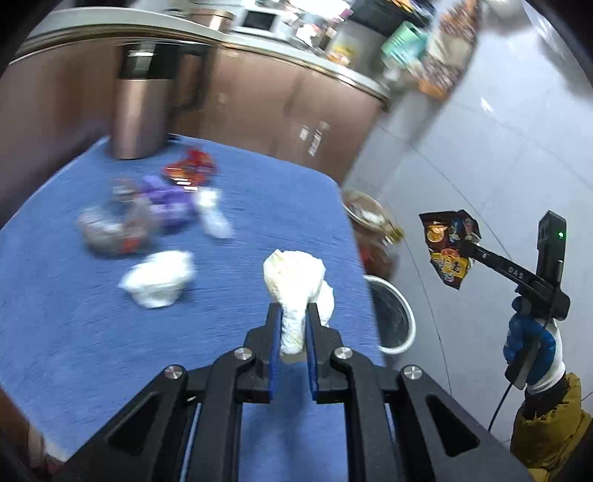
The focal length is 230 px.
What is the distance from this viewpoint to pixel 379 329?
696mm

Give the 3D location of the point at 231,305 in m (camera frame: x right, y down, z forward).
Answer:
(-0.064, 0.058, 0.225)

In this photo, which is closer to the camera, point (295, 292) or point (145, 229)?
point (295, 292)

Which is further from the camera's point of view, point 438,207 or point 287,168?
point 438,207

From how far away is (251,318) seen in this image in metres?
0.223

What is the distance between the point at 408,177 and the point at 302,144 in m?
0.588

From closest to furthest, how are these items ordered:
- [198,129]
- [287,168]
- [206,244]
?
[206,244] < [287,168] < [198,129]

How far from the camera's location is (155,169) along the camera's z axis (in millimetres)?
338

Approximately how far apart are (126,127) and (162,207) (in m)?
0.235

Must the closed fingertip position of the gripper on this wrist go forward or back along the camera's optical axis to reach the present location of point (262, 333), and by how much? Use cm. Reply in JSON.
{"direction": "back", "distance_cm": 3.8}

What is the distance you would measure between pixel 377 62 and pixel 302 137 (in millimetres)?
862

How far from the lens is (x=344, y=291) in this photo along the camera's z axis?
29.2cm

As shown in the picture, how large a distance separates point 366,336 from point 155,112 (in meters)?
0.505

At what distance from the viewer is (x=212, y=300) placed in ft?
0.725

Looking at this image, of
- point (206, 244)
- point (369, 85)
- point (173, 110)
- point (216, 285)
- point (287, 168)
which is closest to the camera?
point (216, 285)

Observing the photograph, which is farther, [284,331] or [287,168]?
[287,168]

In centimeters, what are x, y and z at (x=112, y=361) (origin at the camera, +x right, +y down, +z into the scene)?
(-16.2, 10.0, 13.6)

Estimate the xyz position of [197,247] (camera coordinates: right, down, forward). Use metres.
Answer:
(-0.116, -0.002, 0.260)

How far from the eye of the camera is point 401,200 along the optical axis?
36.11 inches

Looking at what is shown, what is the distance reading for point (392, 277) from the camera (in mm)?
852

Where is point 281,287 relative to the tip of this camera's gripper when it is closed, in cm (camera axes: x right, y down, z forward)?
(-0.7, -1.3, 0.0)

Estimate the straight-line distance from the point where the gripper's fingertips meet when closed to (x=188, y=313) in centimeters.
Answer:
12.7

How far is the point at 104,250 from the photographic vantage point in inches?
7.70

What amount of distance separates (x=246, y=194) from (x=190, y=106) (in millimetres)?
242

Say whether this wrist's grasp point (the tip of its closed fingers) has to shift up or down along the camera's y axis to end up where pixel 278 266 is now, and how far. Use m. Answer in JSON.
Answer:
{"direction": "up", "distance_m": 0.024}

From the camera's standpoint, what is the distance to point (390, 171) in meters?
1.038

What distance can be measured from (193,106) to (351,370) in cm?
50.2
